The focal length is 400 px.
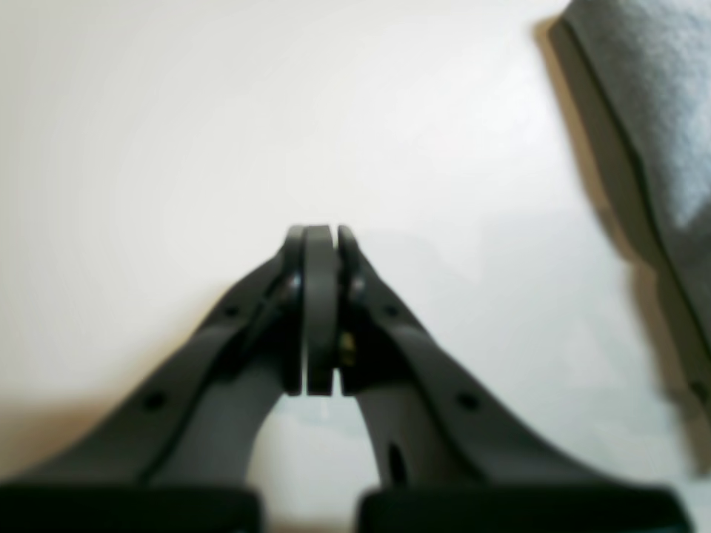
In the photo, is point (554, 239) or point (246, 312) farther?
point (554, 239)

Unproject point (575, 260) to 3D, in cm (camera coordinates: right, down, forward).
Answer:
(7.7, -0.2, 15.1)

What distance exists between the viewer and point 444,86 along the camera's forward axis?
146mm

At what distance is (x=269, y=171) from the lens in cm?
14.9

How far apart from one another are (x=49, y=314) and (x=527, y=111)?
0.655ft

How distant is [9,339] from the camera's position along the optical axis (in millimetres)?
154

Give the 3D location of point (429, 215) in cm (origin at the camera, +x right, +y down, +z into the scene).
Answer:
(2.6, -1.9, 15.0)

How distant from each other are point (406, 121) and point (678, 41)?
82mm

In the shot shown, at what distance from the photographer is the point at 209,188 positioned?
0.15 metres

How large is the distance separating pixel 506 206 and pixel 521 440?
0.11 meters

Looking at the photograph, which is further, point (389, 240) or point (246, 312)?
point (389, 240)

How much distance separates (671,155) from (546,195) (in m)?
0.04

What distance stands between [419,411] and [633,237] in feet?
0.41

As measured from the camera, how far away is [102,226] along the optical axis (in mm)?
151

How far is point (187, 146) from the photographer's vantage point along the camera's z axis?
0.487 ft

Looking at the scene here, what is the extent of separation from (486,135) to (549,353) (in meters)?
0.08

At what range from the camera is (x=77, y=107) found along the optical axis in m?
0.15

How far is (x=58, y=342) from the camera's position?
0.507 ft

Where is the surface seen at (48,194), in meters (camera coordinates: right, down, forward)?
(-0.122, -0.029, 0.149)

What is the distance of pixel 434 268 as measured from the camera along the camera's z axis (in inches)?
5.97
